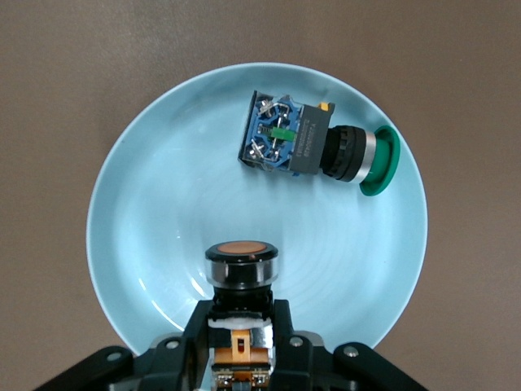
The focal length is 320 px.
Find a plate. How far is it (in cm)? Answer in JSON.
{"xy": [174, 195], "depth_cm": 17.4}
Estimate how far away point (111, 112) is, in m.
0.166
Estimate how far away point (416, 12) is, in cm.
18.2
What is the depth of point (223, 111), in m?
0.170
